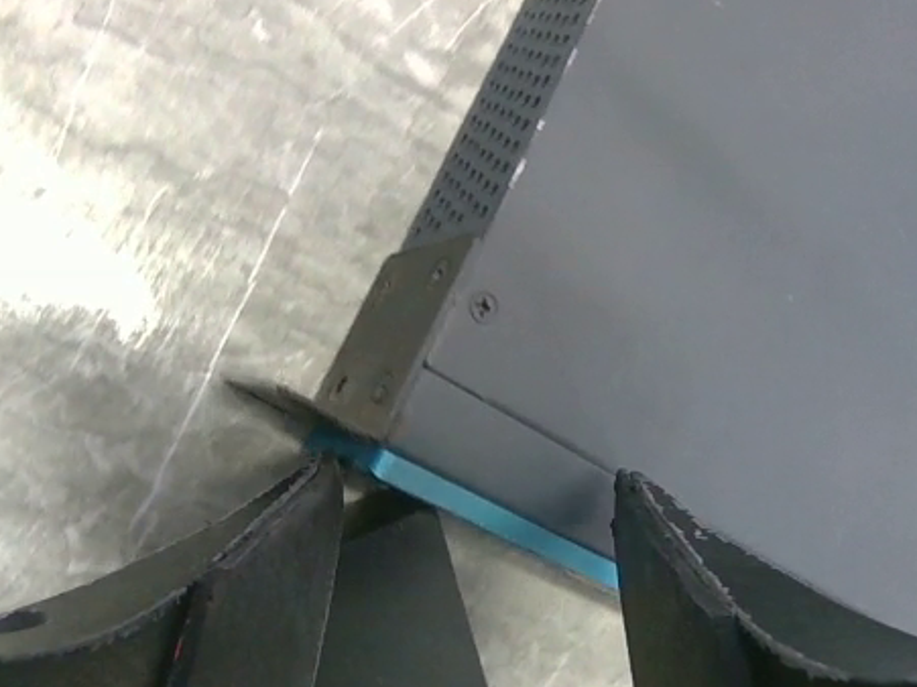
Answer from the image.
> Estimate the distance from the fingertips to the large dark grey switch at column 838, row 202.
[A] 4 in [B] 7 in
[A] 4 in
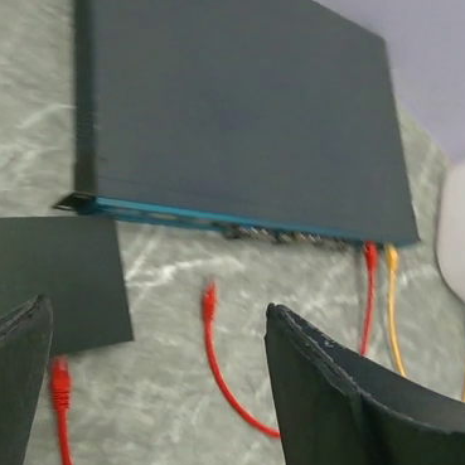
> Estimate the distance from the fingertips to the loose red plug.
[A] 3 in [B] 6 in [C] 12 in [D] 22 in
[C] 12 in
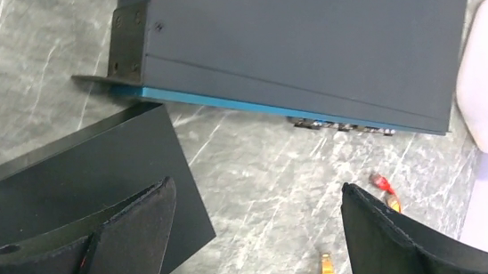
> Estimate the distance from the fingertips to the switch.
[A] 11 in [B] 3 in [C] 6 in
[C] 6 in
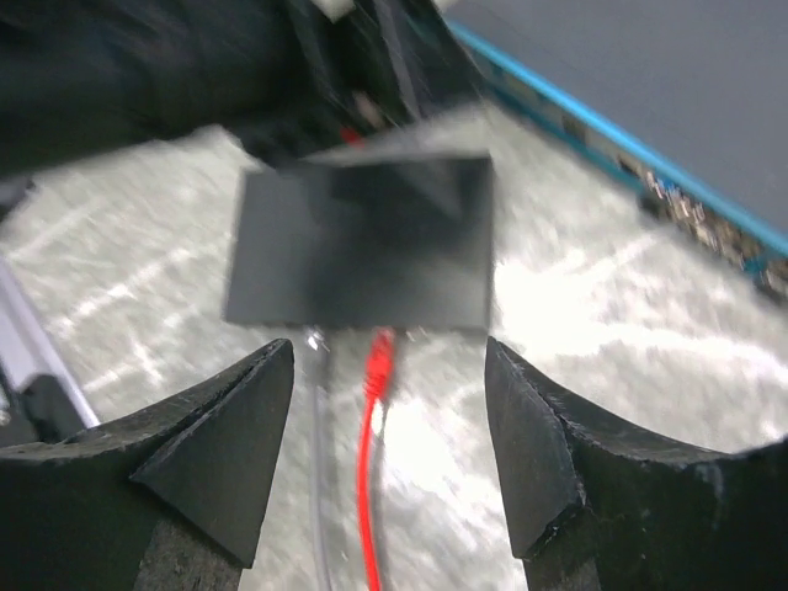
> Estimate the distance from the fingertips to the red plug at column 379, row 360.
[A] 5 in [B] 3 in
[A] 5 in
